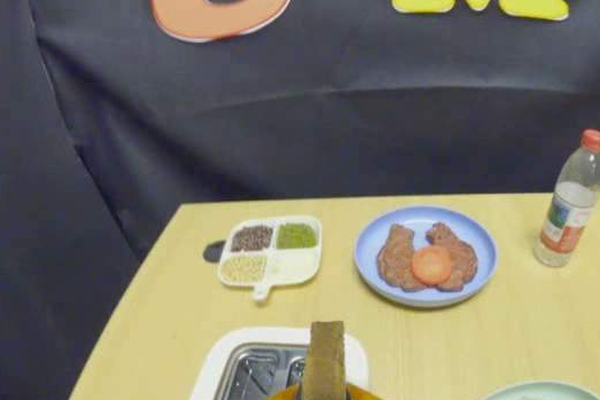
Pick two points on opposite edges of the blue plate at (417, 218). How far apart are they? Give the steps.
Real size ≈ 21.0 cm
Opposite edges: (355, 257), (496, 257)
Size in the image = 496 - 355 = 141 px
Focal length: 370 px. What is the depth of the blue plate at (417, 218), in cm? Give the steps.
Depth = focal length * real size / size in the image = 370 * 21.0 / 141 = 55.1 cm
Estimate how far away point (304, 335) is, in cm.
26.2
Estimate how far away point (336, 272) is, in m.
0.538
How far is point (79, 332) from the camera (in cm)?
69.7
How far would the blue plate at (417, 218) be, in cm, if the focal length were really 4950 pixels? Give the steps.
Depth = focal length * real size / size in the image = 4950 * 21.0 / 141 = 737.2 cm
